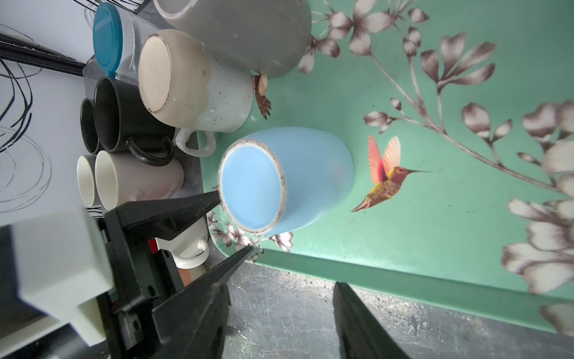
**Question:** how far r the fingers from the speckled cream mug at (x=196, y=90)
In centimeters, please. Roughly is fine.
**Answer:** 18 cm from the fingertips.

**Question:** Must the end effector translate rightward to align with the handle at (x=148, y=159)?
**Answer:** no

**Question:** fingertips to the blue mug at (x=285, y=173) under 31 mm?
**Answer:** no

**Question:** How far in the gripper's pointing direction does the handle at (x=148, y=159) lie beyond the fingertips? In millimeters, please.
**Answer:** 180 mm or so.

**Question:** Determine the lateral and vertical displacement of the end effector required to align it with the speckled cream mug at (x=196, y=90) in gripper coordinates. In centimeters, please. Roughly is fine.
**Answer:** Go 8 cm to the left and 7 cm up.

